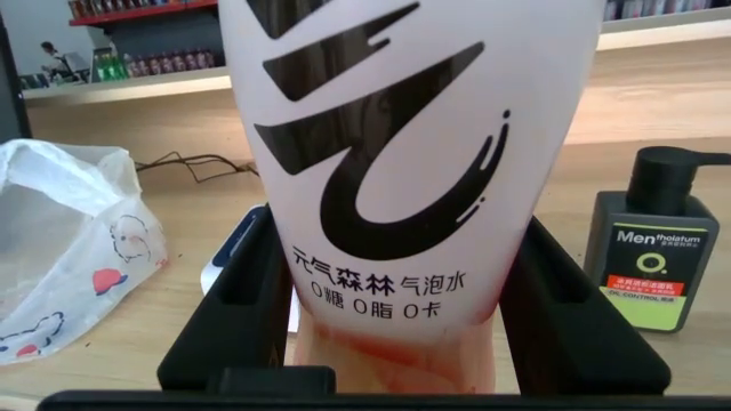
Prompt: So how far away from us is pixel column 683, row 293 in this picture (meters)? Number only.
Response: 0.253

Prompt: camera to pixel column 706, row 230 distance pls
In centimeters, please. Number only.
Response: 23.1

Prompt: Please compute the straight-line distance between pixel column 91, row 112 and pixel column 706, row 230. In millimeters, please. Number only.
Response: 944

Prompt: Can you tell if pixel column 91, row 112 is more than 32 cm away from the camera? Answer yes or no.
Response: yes

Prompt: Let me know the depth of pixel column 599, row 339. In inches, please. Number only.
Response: 2.7

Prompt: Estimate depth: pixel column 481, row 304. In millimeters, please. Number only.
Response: 86

